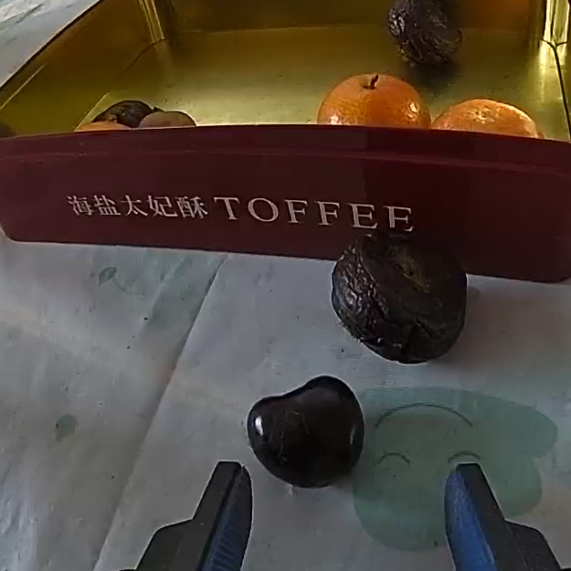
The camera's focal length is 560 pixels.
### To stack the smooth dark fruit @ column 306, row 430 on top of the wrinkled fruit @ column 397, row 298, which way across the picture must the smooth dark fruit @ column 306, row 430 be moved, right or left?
right

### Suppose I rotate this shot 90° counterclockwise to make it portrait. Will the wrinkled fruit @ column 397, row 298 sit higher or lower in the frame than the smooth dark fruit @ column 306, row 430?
higher

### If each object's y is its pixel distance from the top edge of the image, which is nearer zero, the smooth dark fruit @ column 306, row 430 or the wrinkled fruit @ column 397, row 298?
the wrinkled fruit

